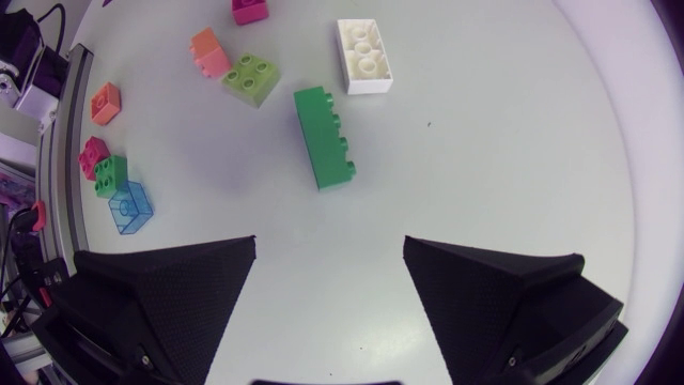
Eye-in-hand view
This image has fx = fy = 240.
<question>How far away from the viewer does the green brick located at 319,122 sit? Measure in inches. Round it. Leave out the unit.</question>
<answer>6</answer>
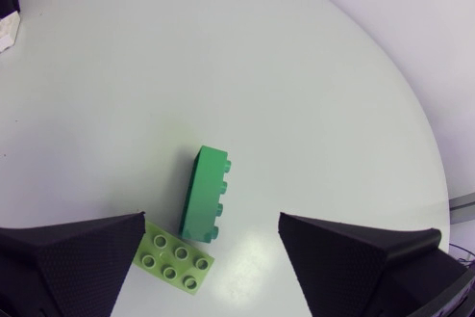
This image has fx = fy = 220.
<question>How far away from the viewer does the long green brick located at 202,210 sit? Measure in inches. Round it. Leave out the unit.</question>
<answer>5</answer>
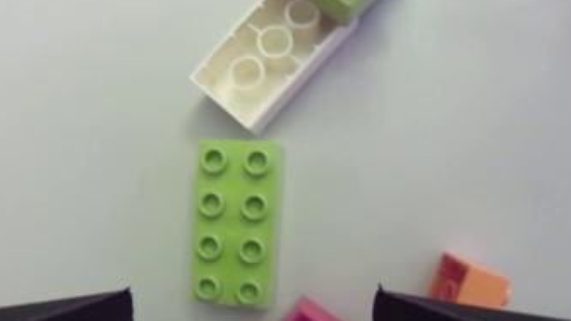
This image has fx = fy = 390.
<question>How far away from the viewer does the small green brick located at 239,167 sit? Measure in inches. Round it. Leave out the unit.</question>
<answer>6</answer>
